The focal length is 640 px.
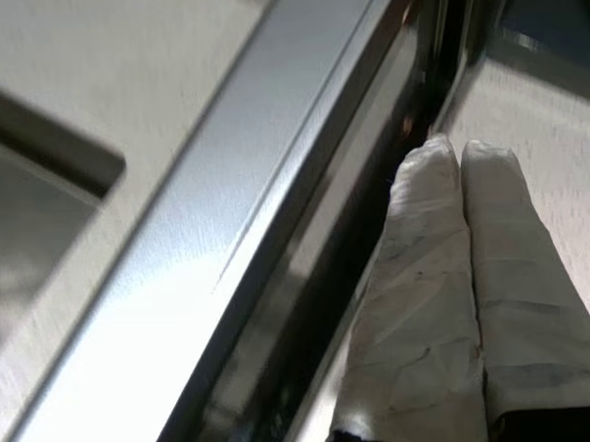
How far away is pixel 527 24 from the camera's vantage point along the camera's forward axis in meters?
0.397

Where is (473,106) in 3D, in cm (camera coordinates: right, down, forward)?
(12.7, -8.2, 43.8)

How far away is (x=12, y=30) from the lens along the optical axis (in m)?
0.513

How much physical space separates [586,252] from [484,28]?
0.539 ft

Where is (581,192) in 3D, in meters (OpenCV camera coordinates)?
(0.199, -0.020, 0.416)

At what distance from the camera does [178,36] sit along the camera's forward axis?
48.5 centimetres

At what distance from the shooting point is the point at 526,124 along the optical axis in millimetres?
431

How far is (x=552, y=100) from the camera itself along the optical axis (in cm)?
43.4

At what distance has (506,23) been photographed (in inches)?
15.74

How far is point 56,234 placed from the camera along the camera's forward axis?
66.2 cm

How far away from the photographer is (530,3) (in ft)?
1.310

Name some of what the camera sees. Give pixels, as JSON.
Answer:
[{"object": "open door", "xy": [257, 164]}]
